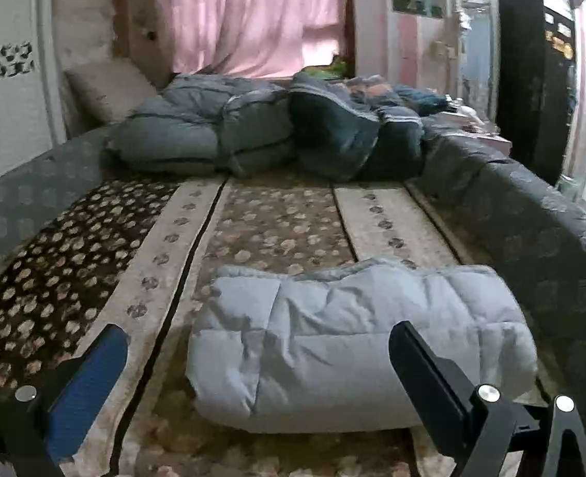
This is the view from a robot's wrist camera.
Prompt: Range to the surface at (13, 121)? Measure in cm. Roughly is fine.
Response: approximately 94 cm

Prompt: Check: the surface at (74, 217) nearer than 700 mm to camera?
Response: no

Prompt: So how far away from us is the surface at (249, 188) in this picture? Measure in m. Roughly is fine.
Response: approximately 1.19 m

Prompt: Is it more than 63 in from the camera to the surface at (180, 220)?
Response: no

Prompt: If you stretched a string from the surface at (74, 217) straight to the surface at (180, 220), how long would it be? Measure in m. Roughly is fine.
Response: approximately 0.43 m

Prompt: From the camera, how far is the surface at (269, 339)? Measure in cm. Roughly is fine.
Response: approximately 41 cm

